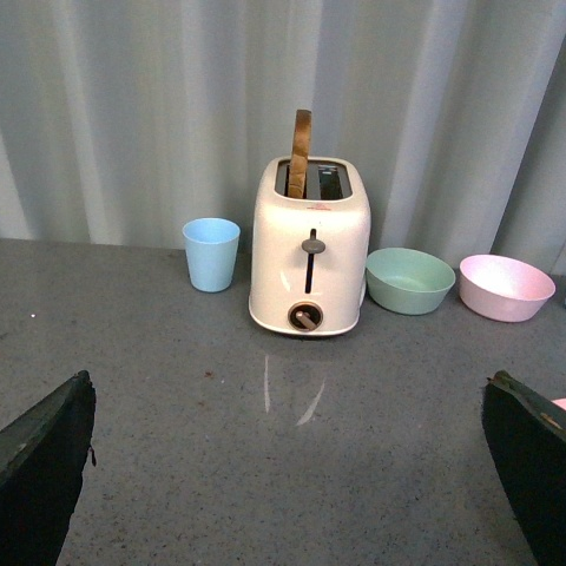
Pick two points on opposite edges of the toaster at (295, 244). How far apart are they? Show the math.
Physical size ≈ 12.6 cm
Endpoints: (253, 240), (367, 251)
Size in the image = √((367 - 253)² + (251 - 240)²) = 115 px
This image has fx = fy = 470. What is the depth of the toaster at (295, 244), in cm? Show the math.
Depth = focal length · physical size / size in the image = 470 · 12.6 / 115 = 51.5 cm
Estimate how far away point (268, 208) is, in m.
0.506
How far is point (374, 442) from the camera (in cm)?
44.3
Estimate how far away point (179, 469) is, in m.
0.410
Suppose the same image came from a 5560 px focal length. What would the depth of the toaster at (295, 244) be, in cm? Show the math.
Depth = focal length · physical size / size in the image = 5560 · 12.6 / 115 = 609.2 cm
